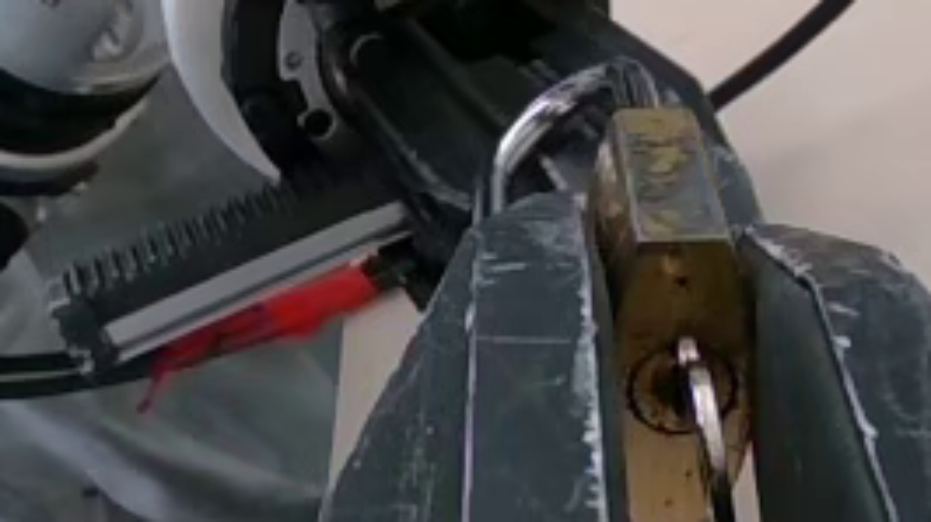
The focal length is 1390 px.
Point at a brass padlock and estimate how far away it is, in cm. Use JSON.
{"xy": [673, 292], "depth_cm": 9.4}
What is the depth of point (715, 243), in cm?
9.3
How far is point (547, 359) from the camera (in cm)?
7.4
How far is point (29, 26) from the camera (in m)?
0.285
